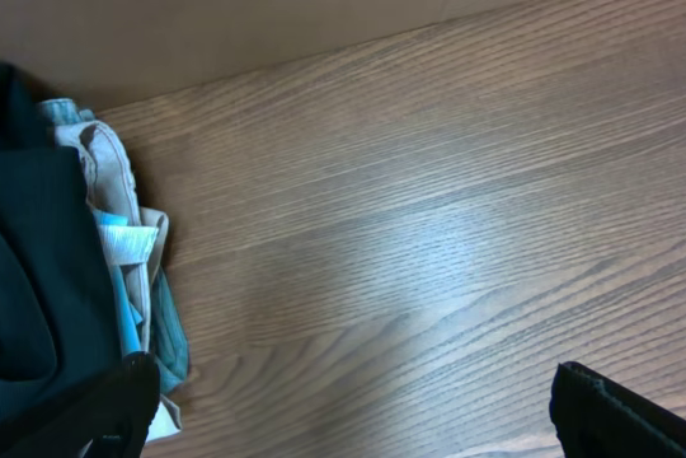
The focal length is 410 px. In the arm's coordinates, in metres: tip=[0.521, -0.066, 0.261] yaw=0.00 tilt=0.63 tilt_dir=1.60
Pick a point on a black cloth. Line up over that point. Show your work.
Black cloth: pixel (31, 281)
Going straight down, the gripper lands at: (361, 324)
Error right in the image ≈ -0.170 m
Error up in the image ≈ 0.026 m
Image right, in the arm's axes = (cos(yaw), sin(yaw)) = (cos(0.00), sin(0.00)) = (1.000, 0.000)
Image up, in the arm's axes = (-sin(yaw), cos(yaw)) = (0.000, 1.000)
Move = error right × image right + error up × image up = -0.170 × (1.000, 0.000) + 0.026 × (0.000, 1.000) = (-0.170, 0.026) m
Goal = tip + move = (0.521, -0.066) + (-0.170, 0.026) = (0.351, -0.040) m
Length of the move = √((-0.170)² + 0.026²) = 0.172 m
Lined up to begin with (within 0.02 m)? 0.172 ≥ 0.02, so no
